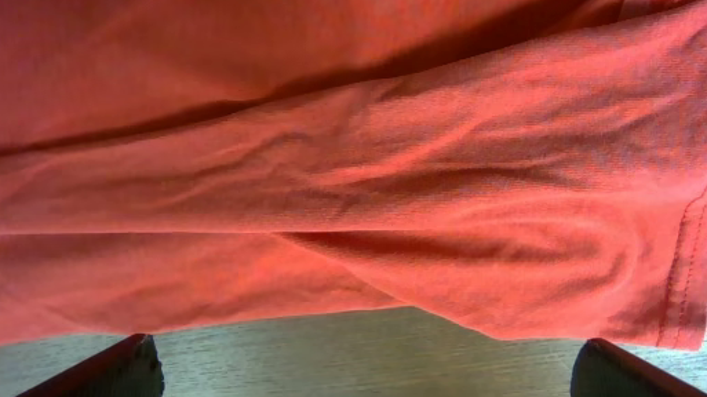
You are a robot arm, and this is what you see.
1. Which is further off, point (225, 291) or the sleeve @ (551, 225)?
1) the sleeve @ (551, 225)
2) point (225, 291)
2
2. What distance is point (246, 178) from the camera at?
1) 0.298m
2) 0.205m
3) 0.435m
2
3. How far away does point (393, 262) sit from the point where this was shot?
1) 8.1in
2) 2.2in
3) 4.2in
1
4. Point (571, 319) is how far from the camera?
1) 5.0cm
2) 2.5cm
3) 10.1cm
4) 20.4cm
4
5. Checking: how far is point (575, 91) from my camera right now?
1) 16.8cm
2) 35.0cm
1
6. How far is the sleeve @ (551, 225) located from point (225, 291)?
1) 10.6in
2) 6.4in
2
